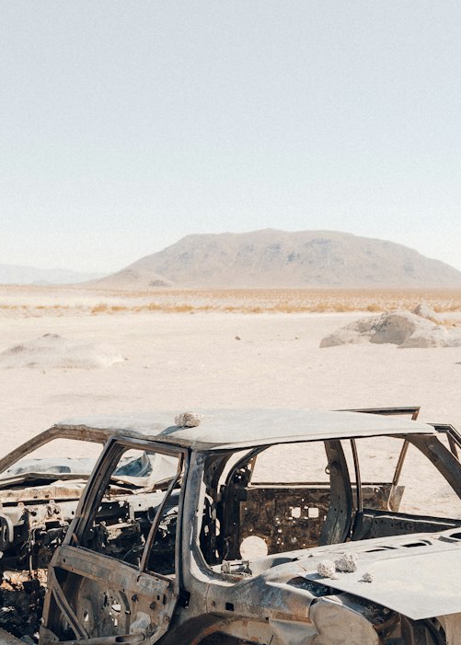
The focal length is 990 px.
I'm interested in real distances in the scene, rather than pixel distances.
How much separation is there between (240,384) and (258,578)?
1725 cm

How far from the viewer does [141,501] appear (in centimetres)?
606

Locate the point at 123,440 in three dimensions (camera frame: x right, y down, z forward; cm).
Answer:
(-50, 56, 467)

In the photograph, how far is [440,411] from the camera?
1626cm

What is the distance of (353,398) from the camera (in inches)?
720

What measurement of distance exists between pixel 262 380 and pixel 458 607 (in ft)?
60.0

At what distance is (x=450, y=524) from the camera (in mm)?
5069

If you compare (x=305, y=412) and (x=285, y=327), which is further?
(x=285, y=327)

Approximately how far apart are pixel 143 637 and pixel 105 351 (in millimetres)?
21525

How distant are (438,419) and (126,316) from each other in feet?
131

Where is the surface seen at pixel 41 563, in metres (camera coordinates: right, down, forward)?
(-1.20, 1.54, 6.25)

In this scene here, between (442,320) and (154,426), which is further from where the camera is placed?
(442,320)

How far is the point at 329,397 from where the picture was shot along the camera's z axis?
18.7 metres

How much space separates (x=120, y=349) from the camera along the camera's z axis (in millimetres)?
30400

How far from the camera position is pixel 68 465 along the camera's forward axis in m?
7.14

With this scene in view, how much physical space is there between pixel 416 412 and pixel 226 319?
43.2m

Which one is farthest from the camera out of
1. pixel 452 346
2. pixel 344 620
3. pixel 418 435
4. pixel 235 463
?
pixel 452 346

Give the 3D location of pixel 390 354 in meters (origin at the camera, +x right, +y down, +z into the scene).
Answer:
(4.03, 0.83, 25.06)

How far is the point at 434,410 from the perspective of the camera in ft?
53.5

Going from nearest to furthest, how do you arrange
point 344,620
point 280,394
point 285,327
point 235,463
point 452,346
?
point 344,620, point 235,463, point 280,394, point 452,346, point 285,327

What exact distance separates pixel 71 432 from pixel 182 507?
46.8 inches

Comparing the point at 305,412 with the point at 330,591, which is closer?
the point at 330,591

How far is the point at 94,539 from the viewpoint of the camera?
5398 millimetres
